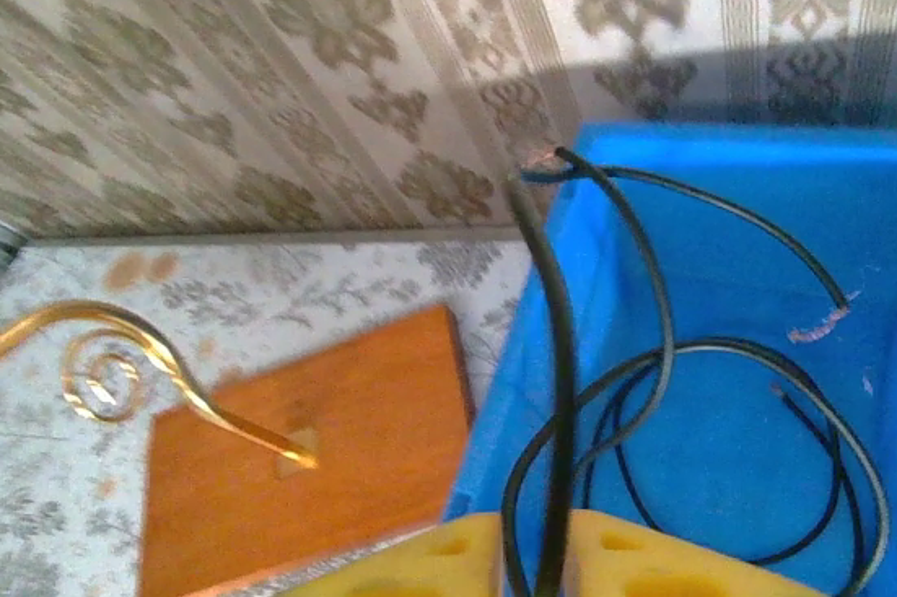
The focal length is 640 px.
If the two vertical halves of the frame changed places, would the wallpaper at (230,72) be found to the right of the centre line?
yes

Want the blue bin at (884,204) farther from the image centre? Push it from which side, left or right?
left

Where should a text box go to avoid covering the blue bin at (884,204), left or right?
left

Which direction, left or right, would a camera pan that heads away from the wallpaper at (230,72)?
right

